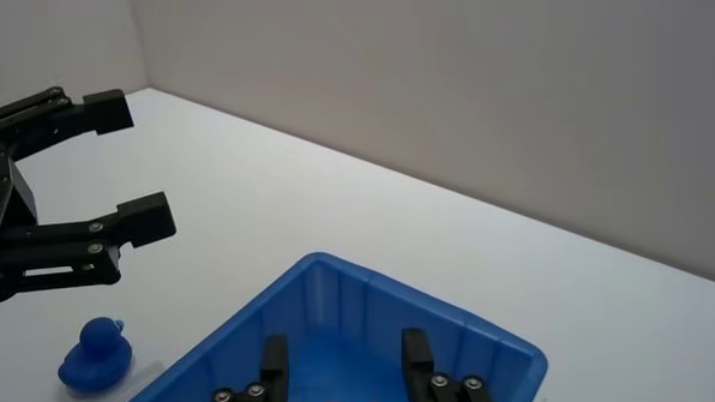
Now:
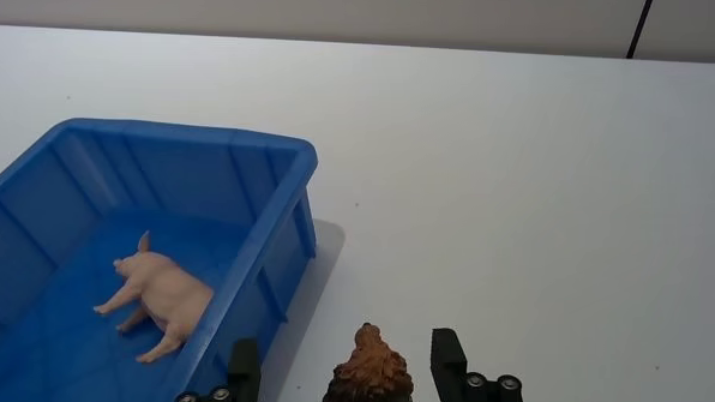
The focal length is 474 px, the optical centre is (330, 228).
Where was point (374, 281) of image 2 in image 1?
out of view
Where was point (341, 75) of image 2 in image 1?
[531, 253]
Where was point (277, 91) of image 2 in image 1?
[469, 252]
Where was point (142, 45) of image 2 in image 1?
[346, 166]
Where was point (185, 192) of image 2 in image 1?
[395, 341]
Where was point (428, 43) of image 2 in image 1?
[619, 244]
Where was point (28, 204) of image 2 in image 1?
[273, 317]
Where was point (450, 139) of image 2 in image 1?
[642, 359]
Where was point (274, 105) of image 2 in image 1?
[465, 265]
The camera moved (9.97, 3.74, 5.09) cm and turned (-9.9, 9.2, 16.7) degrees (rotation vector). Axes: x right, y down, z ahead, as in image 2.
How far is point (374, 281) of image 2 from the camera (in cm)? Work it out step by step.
In image 1: out of view, so can't triangulate
Depth by eye ≈ 27.7 cm
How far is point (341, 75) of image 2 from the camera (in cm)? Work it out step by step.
In image 1: (531, 253)
Lens distortion: small
Corrected for the turn = (531, 253) rotated by (9.9, -9.2, -16.7) degrees = (437, 126)
Parallax in x = 437 - 341 = 96 px
Pixels from centre = 437 - 330 = 107 px
Depth = (focal length · move right - pixels from centre · move ahead) / parallax = (474 · 9.97 - 107 · 5.09) / 96 = (4725.78 - 544.63) / 96 = 4181.15 / 96 = 43.6 cm
